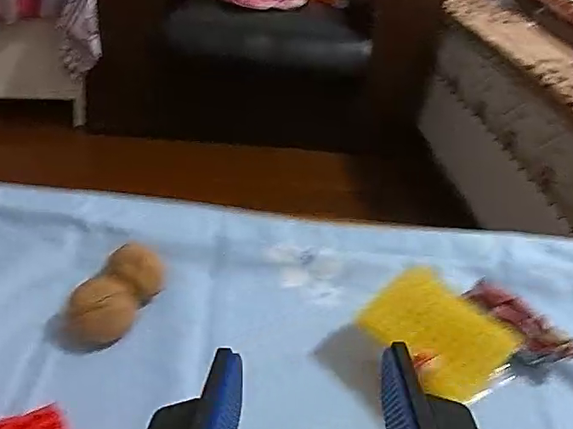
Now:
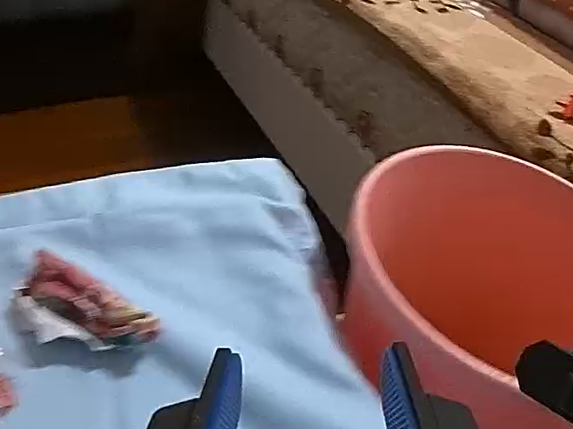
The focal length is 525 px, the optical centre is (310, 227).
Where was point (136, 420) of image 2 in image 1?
[554, 415]
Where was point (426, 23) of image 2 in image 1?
out of view
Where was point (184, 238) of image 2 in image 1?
[561, 292]
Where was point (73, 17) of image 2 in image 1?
[309, 69]
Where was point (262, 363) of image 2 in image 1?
out of view
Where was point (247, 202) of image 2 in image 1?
out of view
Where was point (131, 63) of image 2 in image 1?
[351, 124]
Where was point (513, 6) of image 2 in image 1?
out of view
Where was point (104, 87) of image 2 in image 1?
[321, 140]
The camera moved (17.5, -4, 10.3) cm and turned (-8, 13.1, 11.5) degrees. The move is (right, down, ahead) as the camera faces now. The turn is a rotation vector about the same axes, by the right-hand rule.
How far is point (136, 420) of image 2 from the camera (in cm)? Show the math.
In image 1: (554, 415)
Lens distortion: too large to triangulate
Depth by eye: about 21.9 cm
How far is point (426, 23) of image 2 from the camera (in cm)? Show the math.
In image 1: out of view, so can't triangulate
Depth by eye: about 67.0 cm
